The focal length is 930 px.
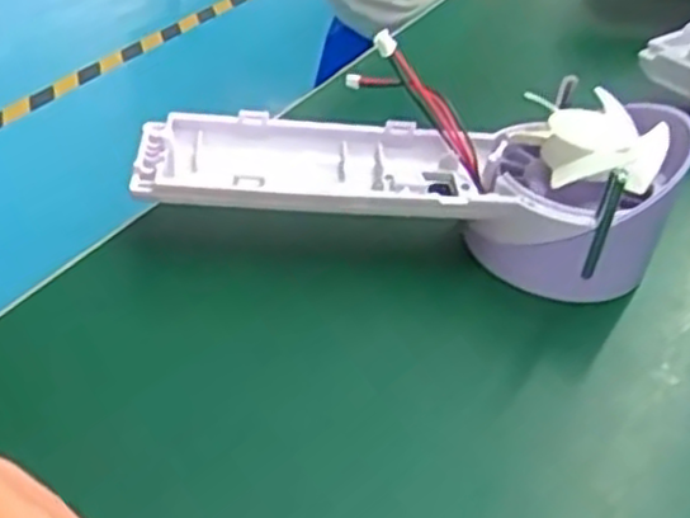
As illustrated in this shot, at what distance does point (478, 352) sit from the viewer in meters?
0.303

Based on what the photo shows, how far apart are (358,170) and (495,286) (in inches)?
2.34

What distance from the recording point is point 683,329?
30.7cm

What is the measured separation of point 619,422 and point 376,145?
11.8 centimetres

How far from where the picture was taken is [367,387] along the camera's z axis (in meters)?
0.321

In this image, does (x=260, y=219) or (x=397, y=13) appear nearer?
(x=260, y=219)

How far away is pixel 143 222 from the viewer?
0.311 m

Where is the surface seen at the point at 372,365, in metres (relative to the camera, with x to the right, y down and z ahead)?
(0.009, 0.036, 0.318)

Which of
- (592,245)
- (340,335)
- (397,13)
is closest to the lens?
(592,245)

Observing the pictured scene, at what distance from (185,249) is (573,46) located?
0.282 m

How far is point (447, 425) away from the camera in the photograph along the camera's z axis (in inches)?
12.34

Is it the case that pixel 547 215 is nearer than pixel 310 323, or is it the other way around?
pixel 547 215

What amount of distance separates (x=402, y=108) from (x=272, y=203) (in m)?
0.062

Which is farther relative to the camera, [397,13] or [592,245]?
[397,13]

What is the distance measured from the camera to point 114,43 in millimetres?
2392

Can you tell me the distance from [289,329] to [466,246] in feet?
0.220

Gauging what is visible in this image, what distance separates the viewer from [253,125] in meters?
0.309

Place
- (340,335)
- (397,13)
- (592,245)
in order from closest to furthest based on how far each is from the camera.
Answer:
(592,245) < (340,335) < (397,13)

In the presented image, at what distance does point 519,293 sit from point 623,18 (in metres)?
0.314

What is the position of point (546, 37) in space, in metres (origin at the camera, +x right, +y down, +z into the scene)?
(0.118, -0.129, 0.548)

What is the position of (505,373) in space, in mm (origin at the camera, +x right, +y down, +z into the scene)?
(52, 37, 301)

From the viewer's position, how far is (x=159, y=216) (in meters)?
0.307

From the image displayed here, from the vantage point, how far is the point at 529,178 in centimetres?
30.0
